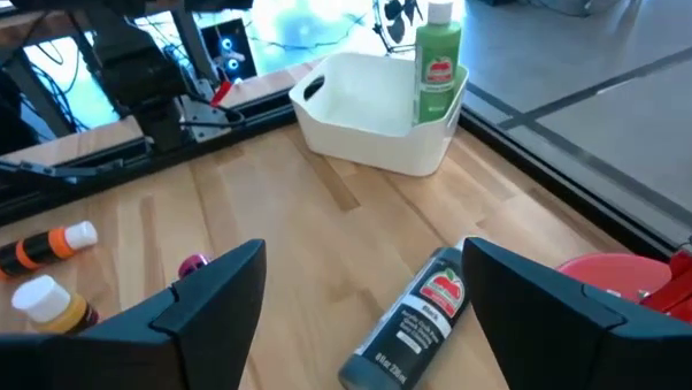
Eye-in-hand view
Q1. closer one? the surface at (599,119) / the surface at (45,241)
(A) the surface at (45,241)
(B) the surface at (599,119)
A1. (A) the surface at (45,241)

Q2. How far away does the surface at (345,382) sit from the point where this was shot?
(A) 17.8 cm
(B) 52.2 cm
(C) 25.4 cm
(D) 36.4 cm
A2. (C) 25.4 cm

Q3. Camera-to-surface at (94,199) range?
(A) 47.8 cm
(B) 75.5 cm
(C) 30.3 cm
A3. (A) 47.8 cm

